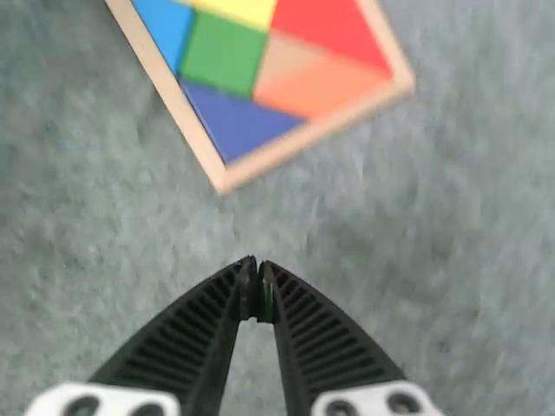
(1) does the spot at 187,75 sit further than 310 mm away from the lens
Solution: No.
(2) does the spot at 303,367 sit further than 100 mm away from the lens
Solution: No.
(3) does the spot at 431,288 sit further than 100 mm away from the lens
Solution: Yes.
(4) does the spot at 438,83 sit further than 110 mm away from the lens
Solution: Yes.
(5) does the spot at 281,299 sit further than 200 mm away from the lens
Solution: No.
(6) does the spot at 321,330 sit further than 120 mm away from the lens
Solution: No.
